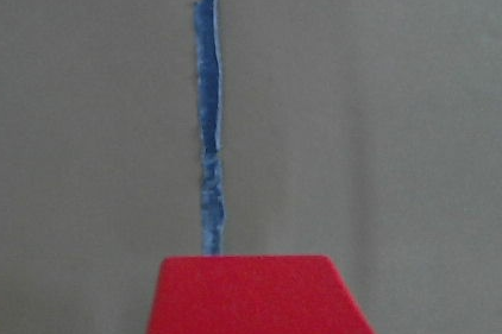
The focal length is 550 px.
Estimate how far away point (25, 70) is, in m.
0.20
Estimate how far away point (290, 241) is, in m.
0.20
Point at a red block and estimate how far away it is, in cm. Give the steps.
Location: (233, 316)
Endpoints: (151, 316), (363, 316)
Size in pixels = 363 − 151 = 212 px
Real size ≈ 4.7 cm
Distance from the camera = focal length × real size / size in pixels = 550 × 4.7 / 212 = 12.2 cm
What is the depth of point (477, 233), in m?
0.20
